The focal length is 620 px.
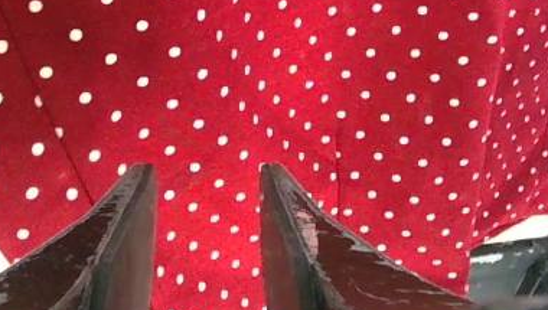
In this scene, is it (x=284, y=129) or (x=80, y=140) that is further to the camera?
(x=284, y=129)

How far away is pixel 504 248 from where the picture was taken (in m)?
0.42

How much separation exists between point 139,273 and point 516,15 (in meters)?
0.22

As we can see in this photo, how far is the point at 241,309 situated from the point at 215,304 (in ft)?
0.04

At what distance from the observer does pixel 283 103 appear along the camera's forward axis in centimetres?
21.8

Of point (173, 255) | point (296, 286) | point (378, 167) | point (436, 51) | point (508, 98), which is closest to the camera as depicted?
point (296, 286)

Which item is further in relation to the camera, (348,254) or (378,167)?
(378,167)

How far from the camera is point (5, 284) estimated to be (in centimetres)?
7.9

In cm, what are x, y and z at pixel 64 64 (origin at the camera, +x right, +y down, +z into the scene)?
(-5.5, -2.4, 15.7)

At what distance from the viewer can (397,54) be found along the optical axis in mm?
232

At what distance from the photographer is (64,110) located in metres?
0.16

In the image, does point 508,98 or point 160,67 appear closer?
point 160,67

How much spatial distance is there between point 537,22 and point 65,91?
0.22m

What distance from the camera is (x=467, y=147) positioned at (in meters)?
0.26

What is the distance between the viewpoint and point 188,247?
8.57 inches

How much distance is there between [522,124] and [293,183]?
9.00 inches

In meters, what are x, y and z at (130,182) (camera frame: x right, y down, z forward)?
(-0.030, 0.006, 0.129)

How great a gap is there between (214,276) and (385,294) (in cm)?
16.0

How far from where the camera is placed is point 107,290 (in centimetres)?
8.0

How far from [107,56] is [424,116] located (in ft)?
0.45

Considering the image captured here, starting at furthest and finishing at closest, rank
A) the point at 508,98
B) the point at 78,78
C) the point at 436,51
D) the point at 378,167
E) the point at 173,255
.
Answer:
the point at 508,98 > the point at 378,167 > the point at 436,51 > the point at 173,255 > the point at 78,78

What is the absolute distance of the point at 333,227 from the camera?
0.11m

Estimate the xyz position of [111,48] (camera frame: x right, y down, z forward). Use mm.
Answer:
(-44, -29, 162)
